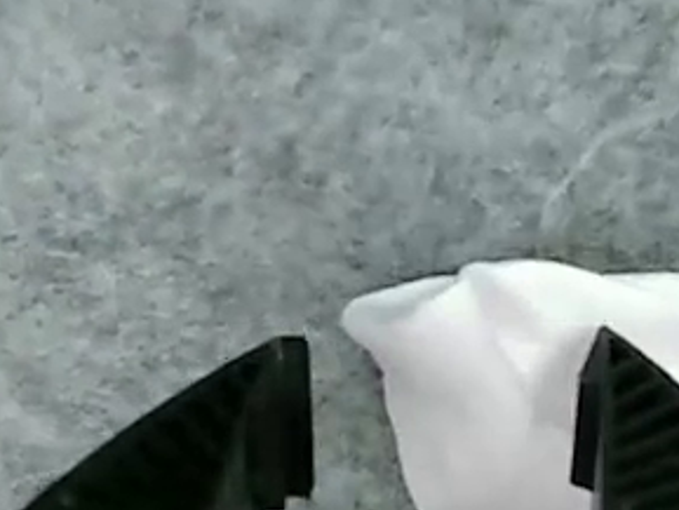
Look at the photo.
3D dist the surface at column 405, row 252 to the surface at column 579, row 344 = 2.4 cm
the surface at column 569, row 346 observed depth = 13.1 cm
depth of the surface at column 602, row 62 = 12.5 cm
